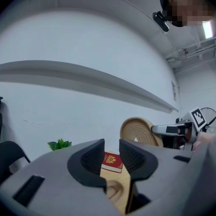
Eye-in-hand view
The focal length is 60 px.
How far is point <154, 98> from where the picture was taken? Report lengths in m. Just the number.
0.883
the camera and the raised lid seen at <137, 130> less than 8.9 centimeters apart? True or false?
False.
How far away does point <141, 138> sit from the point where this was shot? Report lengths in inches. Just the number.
7.1
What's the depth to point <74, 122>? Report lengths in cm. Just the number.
53.4
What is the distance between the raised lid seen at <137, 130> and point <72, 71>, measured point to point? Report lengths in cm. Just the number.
65.5
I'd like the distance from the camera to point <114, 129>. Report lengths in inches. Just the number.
26.7
